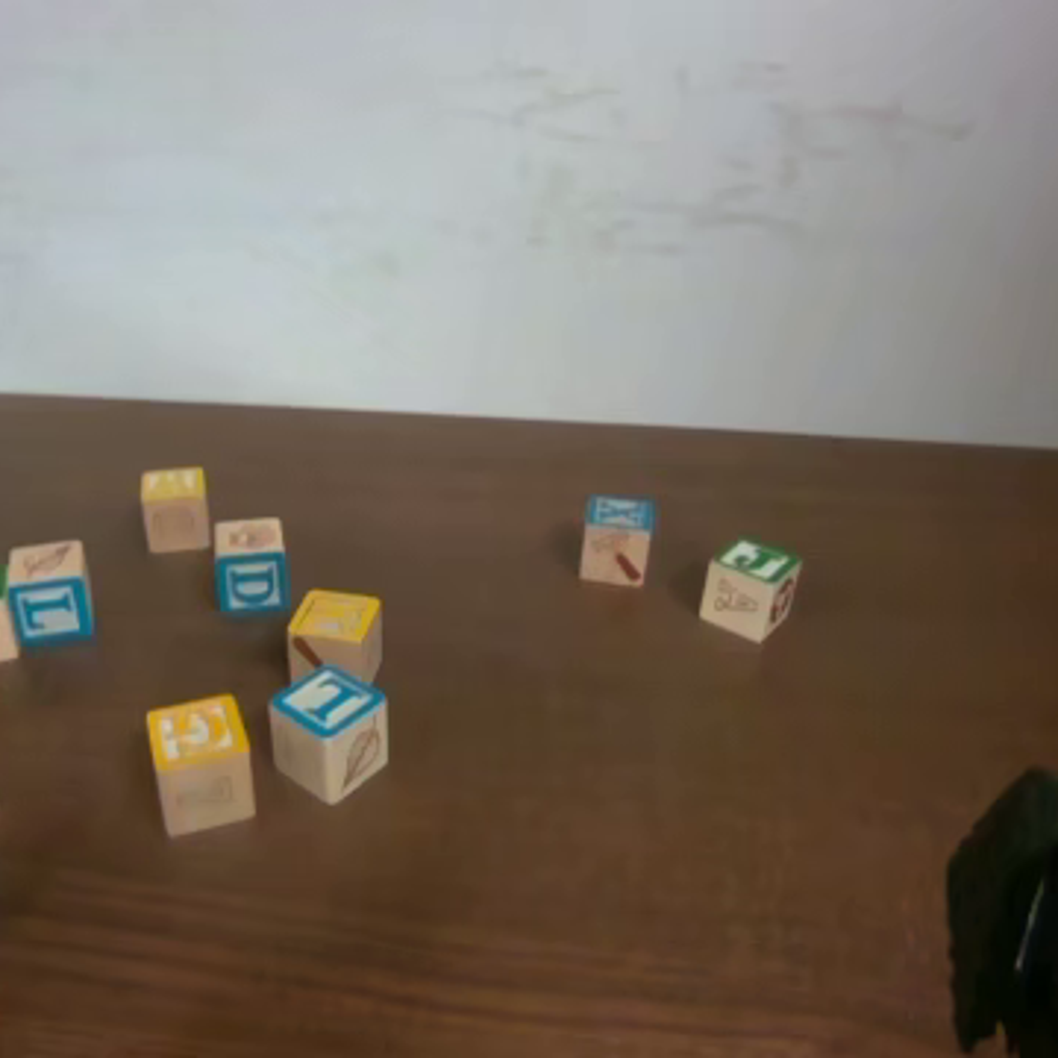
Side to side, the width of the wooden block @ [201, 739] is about 0.029 meters.
